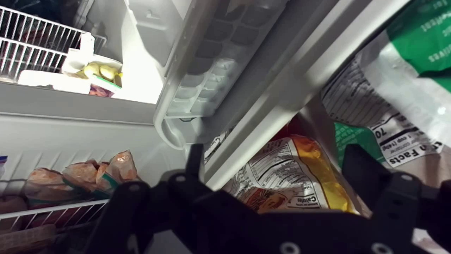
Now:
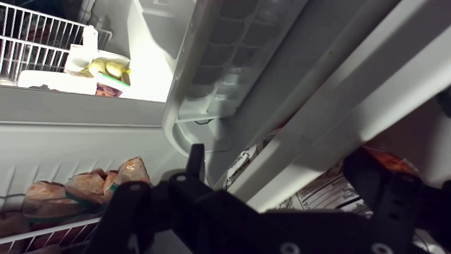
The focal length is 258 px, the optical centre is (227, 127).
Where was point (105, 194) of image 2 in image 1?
[97, 183]
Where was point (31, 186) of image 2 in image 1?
[33, 171]
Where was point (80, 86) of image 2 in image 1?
[75, 86]
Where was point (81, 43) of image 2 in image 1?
[77, 48]
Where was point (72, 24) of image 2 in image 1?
[70, 30]
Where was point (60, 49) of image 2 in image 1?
[59, 52]
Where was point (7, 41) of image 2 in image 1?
[11, 43]
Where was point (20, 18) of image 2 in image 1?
[21, 22]
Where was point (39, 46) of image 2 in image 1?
[40, 49]
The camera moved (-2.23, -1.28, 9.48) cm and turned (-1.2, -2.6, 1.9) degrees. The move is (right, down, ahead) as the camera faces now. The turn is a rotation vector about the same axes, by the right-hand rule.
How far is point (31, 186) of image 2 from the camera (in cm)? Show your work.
Same point in image 1: (33, 171)
Lens distortion: small
Without the rotation = (33, 171) rotated by (1.2, 2.6, -1.9) degrees = (53, 170)
Disparity in x = 53 − 31 = 22 px
Pixels from centre = 53 − 227 = -174 px
Depth = (focal length × move right − pixels from centre × move ahead) ÷ disparity = (258 × (-2.23) − (-174) × 9.48) ÷ 22 = (-575.34 − (-1649.52)) ÷ 22 = 1074.18 ÷ 22 = 48.8 cm
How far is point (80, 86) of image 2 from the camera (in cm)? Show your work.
Same point in image 1: (75, 86)
Lens distortion: small
Without the rotation = (75, 86) rotated by (1.2, 2.6, -1.9) degrees = (89, 86)
Disparity in x = 89 − 80 = 9 px, too small to triangulate
Estimated depth ≈ 84.1 cm
